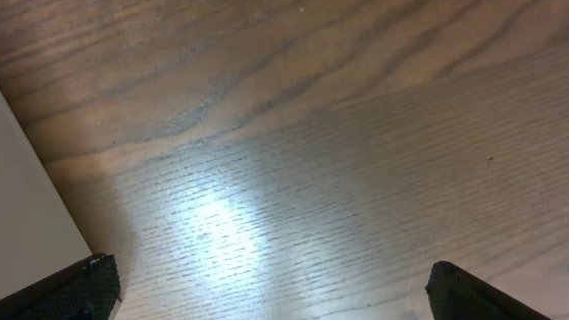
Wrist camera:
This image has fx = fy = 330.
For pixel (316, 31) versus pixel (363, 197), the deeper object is pixel (363, 197).
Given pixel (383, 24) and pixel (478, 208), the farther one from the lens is pixel (478, 208).
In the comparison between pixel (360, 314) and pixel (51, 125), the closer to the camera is pixel (51, 125).
